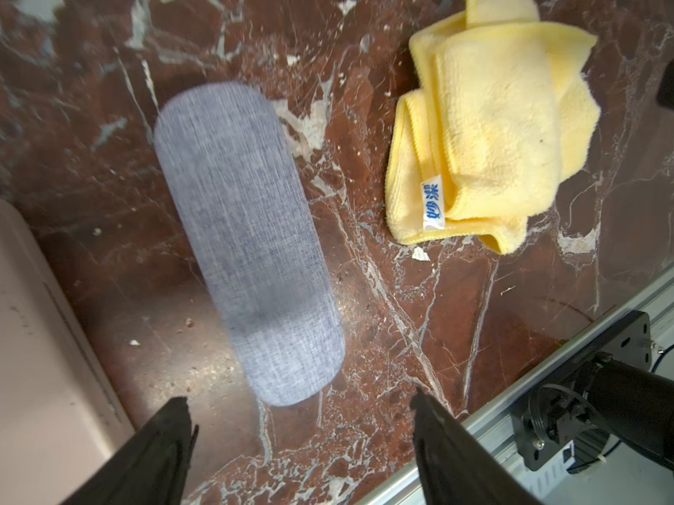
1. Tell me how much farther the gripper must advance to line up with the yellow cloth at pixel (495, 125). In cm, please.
~11.1 cm.
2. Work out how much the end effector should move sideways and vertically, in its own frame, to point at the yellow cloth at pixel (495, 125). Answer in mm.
109 mm right, 75 mm up.
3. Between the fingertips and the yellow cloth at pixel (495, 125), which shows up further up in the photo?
The yellow cloth at pixel (495, 125).
